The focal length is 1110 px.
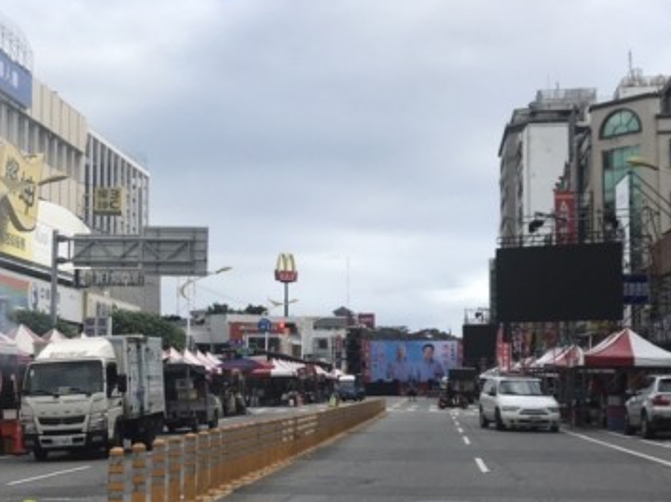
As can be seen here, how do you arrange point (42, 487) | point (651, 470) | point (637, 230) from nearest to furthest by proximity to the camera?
point (42, 487) → point (651, 470) → point (637, 230)

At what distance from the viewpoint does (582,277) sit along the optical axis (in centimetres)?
4626

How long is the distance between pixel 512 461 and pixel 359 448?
5579mm

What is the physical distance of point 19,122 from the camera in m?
57.7

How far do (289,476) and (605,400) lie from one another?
26.6m

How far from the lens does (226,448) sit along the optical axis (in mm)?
16789

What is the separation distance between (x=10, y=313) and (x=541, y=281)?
21.9 metres

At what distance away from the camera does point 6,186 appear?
1963 inches

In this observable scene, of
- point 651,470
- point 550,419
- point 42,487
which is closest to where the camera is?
point 42,487

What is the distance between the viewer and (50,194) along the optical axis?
61.9 meters

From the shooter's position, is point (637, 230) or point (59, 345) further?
point (637, 230)

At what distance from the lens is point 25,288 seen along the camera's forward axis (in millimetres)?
52039

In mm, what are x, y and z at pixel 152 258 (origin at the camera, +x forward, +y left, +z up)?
(49116, 8149, -359)

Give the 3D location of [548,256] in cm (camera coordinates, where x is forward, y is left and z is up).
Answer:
(4684, -894, -27)

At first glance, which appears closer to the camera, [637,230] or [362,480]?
[362,480]

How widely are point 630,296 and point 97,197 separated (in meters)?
33.0

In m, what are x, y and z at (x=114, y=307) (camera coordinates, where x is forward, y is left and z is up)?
(67.75, 13.61, -3.52)

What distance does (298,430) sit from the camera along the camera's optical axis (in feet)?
81.5

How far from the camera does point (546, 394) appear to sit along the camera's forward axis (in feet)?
128

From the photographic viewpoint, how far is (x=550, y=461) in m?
22.4

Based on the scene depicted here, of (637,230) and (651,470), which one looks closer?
(651,470)

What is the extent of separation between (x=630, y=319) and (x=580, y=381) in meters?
15.0

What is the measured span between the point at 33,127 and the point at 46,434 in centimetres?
3883
